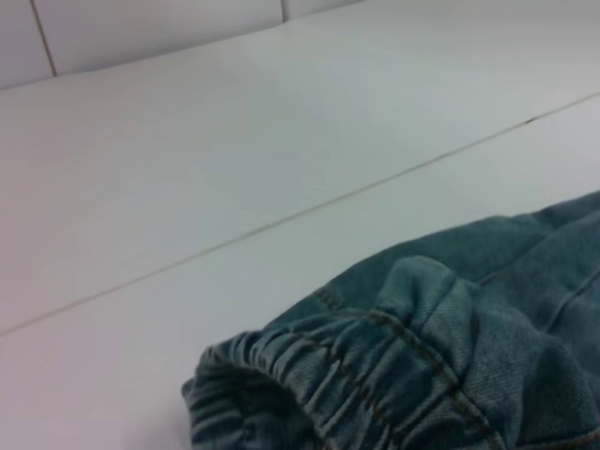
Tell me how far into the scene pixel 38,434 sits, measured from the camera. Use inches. It's about 12.2 inches away.
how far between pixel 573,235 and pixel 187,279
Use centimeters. 25.9 centimeters or so.
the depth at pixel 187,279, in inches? Approximately 16.2 inches.
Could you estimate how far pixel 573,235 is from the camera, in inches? 14.3 inches from the camera.
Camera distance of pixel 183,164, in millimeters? About 580 millimeters from the camera.
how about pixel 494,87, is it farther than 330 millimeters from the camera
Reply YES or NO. YES.
